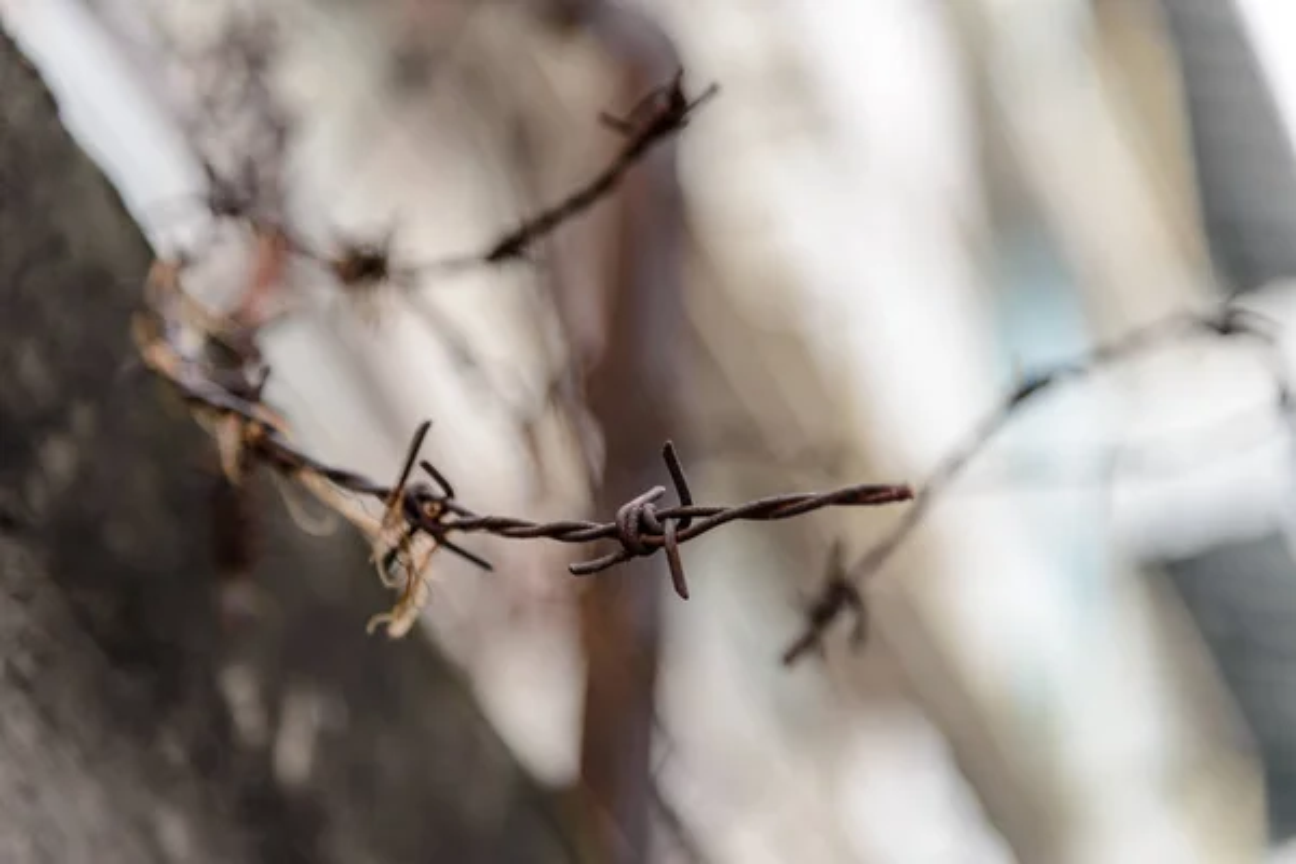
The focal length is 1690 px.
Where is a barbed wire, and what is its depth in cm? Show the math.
Location: (441, 500)
Opposite edges: (143, 357), (908, 500)
Apparent size = sqrt((908 - 143)^2 + (500 - 357)^2) = 778 px
Real size: about 19.0 cm
Depth = focal length * real size / apparent size = 1690 * 19.0 / 778 = 41.3 cm
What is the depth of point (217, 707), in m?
0.513
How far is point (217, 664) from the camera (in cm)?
51.6
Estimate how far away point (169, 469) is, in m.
0.514
